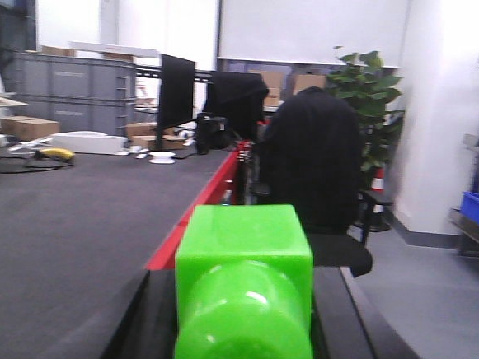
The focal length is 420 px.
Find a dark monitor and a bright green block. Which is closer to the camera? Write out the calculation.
Dark monitor: pixel (177, 70), depth ≈ 185.6 cm
Bright green block: pixel (245, 255), depth ≈ 9.3 cm
Depths: 9.3 < 185.6
Closer to the camera: bright green block
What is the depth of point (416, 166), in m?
2.974
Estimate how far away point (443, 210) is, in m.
2.940
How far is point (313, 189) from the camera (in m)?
2.105
